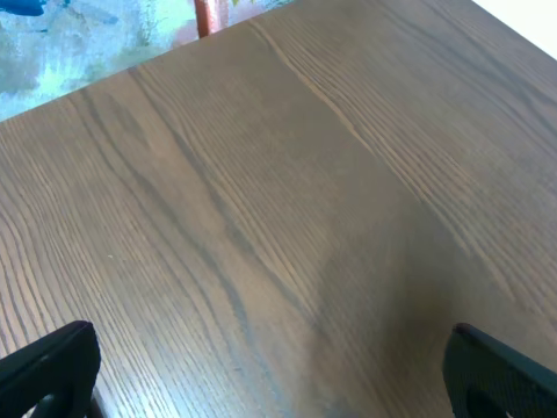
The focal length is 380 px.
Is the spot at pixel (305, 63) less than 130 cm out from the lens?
yes
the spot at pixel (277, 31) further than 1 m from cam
no
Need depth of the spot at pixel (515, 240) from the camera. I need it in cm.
It's about 42.0 cm away.
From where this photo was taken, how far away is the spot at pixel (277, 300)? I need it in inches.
Around 14.9 in.
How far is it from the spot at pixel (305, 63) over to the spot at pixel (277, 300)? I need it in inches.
About 13.4 in apart.
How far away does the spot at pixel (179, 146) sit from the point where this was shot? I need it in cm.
Its depth is about 45.9 cm.
